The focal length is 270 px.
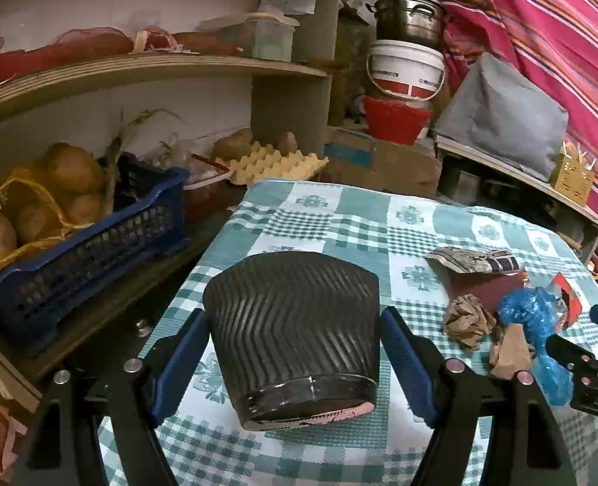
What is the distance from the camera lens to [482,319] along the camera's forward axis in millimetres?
197

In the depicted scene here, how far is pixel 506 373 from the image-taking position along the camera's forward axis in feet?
0.498

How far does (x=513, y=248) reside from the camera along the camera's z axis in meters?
0.361

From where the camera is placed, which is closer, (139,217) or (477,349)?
(477,349)

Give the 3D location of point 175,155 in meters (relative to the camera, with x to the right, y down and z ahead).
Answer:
(-0.232, -0.166, 0.453)

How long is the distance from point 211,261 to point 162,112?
458 mm

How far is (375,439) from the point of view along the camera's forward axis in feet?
0.457

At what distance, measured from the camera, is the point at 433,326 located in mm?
226

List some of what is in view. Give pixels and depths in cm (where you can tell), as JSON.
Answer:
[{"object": "shelves", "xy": [162, 70]}, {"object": "white bucket", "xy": [407, 72], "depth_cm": 77.6}, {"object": "black ribbed pot", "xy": [293, 314], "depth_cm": 9.4}]

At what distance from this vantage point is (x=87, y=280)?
0.266 m

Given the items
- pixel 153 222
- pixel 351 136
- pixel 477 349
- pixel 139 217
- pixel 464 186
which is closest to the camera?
pixel 477 349

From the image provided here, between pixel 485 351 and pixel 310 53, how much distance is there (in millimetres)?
795

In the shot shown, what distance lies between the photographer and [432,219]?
40.5 cm

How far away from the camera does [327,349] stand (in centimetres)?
8.8

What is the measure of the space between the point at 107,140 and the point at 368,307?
57.1cm

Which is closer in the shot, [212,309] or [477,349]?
[212,309]

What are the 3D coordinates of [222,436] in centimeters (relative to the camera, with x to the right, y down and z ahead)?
(-4.8, 12.4, 13.5)

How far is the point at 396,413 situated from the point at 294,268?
0.142 m
